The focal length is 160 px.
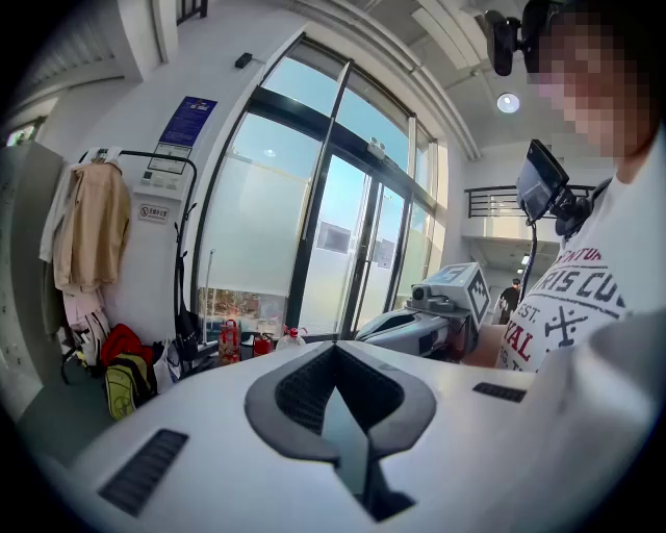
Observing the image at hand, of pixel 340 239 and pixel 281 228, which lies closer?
pixel 281 228

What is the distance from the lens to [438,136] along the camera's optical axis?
9.392 feet

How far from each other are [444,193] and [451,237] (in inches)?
39.09

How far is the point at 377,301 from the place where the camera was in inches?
93.65

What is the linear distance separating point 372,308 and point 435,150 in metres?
4.07

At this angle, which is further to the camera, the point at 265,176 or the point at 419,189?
the point at 419,189

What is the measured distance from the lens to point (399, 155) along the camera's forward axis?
7.615ft

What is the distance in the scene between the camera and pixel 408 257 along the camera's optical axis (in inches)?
103.46

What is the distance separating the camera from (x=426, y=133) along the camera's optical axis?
9.364 ft

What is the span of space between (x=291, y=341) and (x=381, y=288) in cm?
162.7

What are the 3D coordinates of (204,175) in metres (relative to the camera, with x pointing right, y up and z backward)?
(-0.986, 0.691, -0.892)

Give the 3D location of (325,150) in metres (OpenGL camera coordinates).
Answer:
(-0.105, 1.323, -1.553)

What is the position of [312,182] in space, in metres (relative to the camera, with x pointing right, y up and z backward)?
(-0.232, 0.897, -1.559)

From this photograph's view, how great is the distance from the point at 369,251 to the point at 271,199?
1.41 metres

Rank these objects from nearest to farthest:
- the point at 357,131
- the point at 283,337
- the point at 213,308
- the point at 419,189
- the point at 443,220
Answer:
the point at 283,337 < the point at 213,308 < the point at 357,131 < the point at 419,189 < the point at 443,220

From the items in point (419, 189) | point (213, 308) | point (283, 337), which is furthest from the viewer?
point (419, 189)

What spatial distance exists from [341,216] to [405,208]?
4.349ft

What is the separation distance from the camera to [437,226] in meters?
2.92

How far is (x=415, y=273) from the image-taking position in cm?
282.4

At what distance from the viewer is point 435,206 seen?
293.8 cm

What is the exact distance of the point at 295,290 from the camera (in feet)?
5.49

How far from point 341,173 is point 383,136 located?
3.975 feet

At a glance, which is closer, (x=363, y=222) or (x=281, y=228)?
(x=281, y=228)
